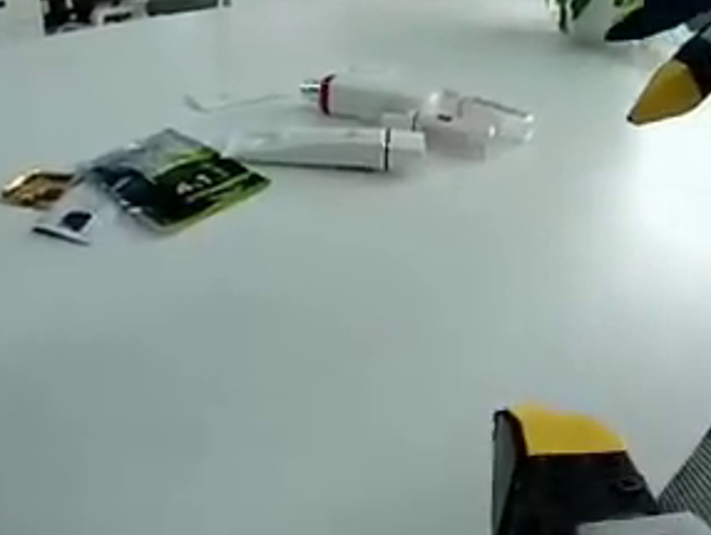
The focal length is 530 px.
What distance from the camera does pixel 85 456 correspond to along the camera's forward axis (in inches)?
8.84

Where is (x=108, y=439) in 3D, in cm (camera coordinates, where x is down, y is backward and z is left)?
(9.2, -23.6, 11.8)

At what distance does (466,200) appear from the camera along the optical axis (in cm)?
44.3

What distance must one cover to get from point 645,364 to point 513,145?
302 millimetres

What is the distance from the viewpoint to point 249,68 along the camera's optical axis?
0.699 meters

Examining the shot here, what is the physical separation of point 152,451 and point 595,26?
3.540 feet

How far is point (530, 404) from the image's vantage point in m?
0.280

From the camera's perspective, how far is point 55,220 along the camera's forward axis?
37.1cm

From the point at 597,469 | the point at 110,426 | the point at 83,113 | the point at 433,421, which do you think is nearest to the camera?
the point at 597,469

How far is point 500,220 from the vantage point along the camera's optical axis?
1.387ft

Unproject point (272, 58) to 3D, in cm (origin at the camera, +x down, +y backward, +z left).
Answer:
(-31.1, -73.5, 11.7)

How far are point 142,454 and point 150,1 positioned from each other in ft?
7.561

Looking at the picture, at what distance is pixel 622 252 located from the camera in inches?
15.60

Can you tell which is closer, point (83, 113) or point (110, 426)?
point (110, 426)

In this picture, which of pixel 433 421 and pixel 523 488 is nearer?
pixel 523 488

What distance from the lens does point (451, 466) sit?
0.247 meters

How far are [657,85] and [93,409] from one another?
358 millimetres

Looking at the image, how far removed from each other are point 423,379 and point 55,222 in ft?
0.992

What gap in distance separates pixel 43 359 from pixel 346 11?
101.0 cm

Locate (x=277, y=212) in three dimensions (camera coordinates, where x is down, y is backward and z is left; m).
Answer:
(-0.043, -0.409, 0.061)

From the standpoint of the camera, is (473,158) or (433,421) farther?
(473,158)

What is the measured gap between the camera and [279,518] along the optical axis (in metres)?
0.218

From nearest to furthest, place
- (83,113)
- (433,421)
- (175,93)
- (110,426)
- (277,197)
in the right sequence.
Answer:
1. (110,426)
2. (433,421)
3. (277,197)
4. (83,113)
5. (175,93)
